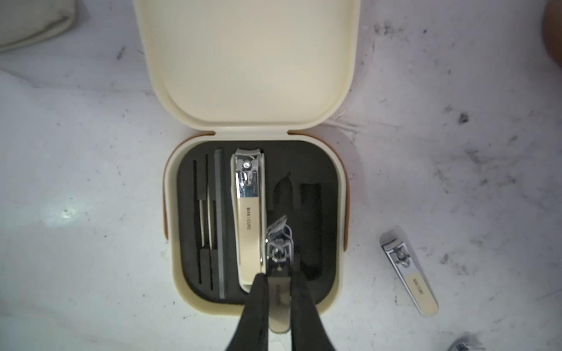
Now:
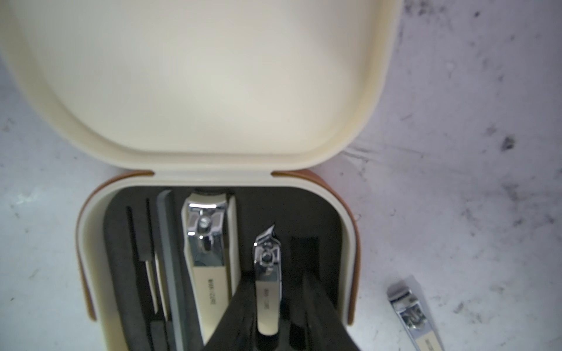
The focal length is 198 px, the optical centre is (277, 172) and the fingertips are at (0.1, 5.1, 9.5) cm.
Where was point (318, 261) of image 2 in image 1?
[321, 203]
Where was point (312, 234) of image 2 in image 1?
[315, 180]
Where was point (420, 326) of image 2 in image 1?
[406, 262]
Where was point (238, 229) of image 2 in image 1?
[266, 174]
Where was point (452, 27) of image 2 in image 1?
[409, 40]
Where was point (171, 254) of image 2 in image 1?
[220, 193]
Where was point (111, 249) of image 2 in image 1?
[180, 190]
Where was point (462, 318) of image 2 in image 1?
[449, 269]
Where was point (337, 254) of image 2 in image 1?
[335, 198]
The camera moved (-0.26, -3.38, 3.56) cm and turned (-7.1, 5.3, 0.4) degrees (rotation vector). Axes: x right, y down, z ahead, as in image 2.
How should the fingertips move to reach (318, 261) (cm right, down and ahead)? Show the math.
In image 1: (321, 203)
Lens distortion: small
With the camera's turn undone = (321, 203) rotated by (7.1, -5.3, -0.4) degrees = (302, 178)
Parallax in y = 178 − 261 = -83 px
Pixels from centre = 178 − 172 = 6 px
Depth = (focal length × move down − pixels from centre × move ahead) ÷ parallax = (198 × (-3.38) − 6 × 3.56) ÷ (-83) = (-669.24 − 21.36) ÷ (-83) = -690.6 ÷ (-83) = 8.3 cm
Right of the camera ≈ 1.7 cm
Down from the camera ≈ 3.5 cm
From the fingertips = (right, down, depth) − fingertips = (1.7, 3.5, 8.3) − (0.1, 5.1, 9.5) = (1.6, -1.6, -1.2) cm
Would the fingertips close on that exact spot? no
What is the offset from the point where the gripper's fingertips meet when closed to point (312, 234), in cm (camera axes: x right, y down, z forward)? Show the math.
In image 1: (315, 180)
Lens distortion: small
With the camera's turn undone = (315, 180) rotated by (7.1, -5.3, -0.4) degrees = (296, 155)
Parallax in y = 155 − 234 = -79 px
Pixels from centre = 155 − 172 = -17 px
Depth = (focal length × move down − pixels from centre × move ahead) ÷ parallax = (198 × (-3.38) − (-17) × 3.56) ÷ (-79) = (-669.24 − (-60.52)) ÷ (-79) = -608.72 ÷ (-79) = 7.7 cm
Right of the camera = (x − centre x) × depth ÷ focal length = (312 − 277) × 7.7 ÷ 198 = 1.4 cm
Down from the camera = (y − centre y) × depth ÷ focal length = (234 − 172) × 7.7 ÷ 198 = 2.4 cm
From the fingertips = (right, down, depth) − fingertips = (1.4, 2.4, 7.7) − (0.1, 5.1, 9.5) = (1.3, -2.7, -1.8) cm
Would the fingertips close on that exact spot? no
